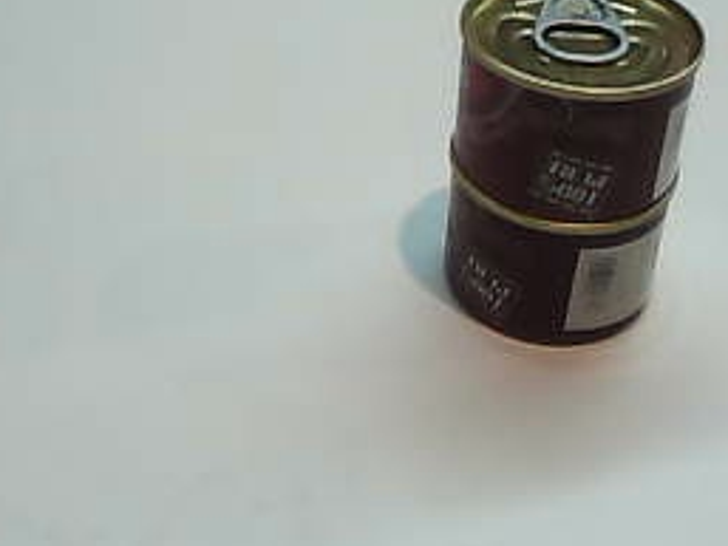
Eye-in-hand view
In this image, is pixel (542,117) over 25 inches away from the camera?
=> no
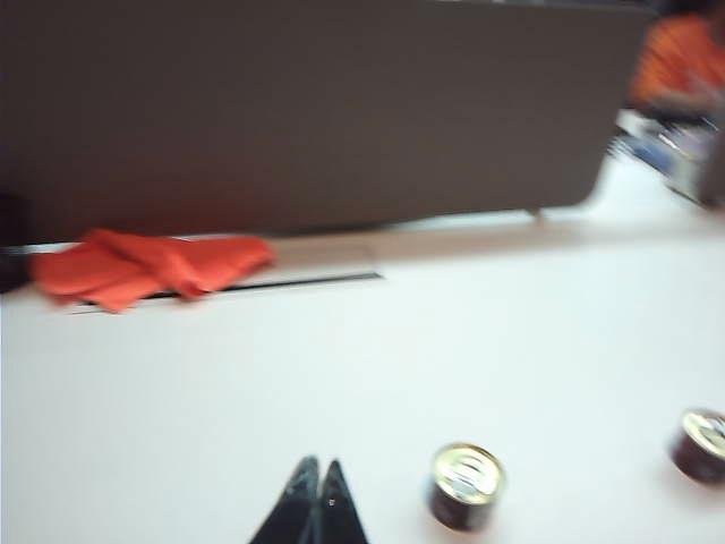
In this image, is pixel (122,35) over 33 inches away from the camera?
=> no
